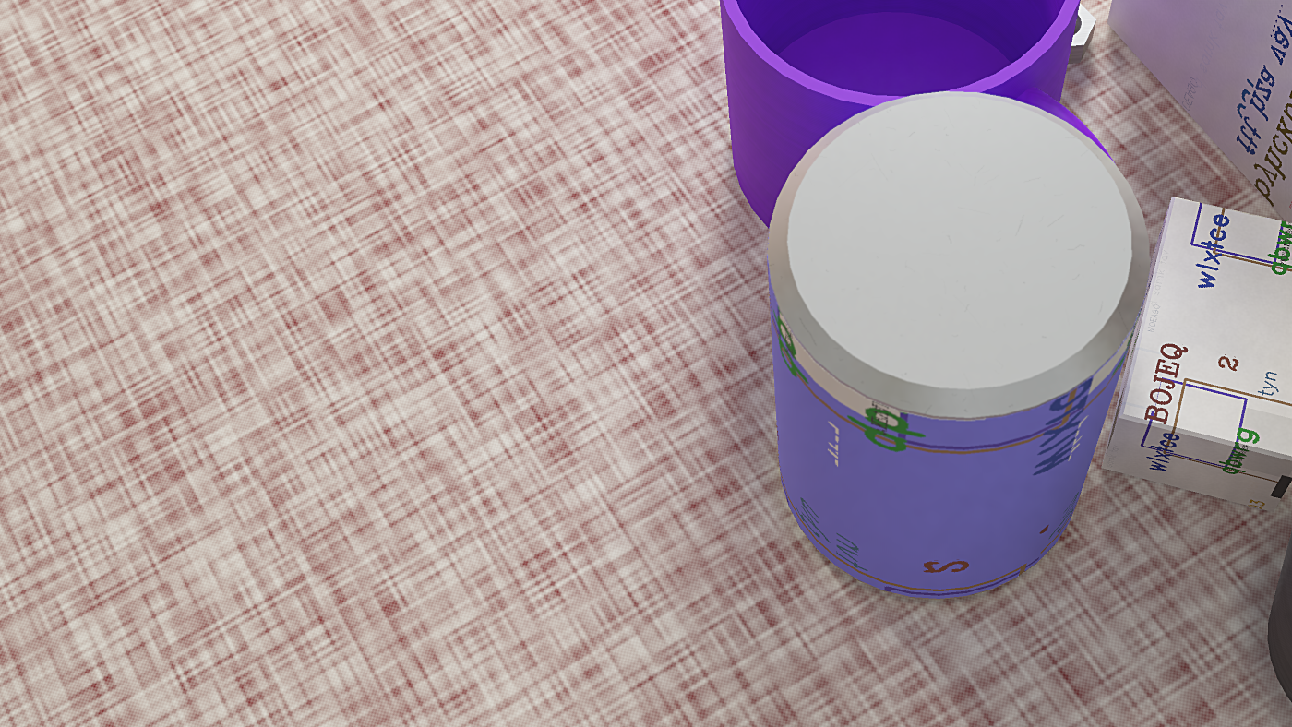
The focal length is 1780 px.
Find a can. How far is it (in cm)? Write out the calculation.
Location: (948, 336)
Opposite edges: (769, 286), (1111, 399)
Size in the image = √((1111 - 769)² + (399 - 286)²) = 360 px
True size ≈ 7.3 cm
Distance from the camera = focal length · true size / size in the image = 1780 · 7.3 / 360 = 36.1 cm
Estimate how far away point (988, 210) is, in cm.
34.7
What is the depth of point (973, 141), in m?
0.355
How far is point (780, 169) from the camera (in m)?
0.445
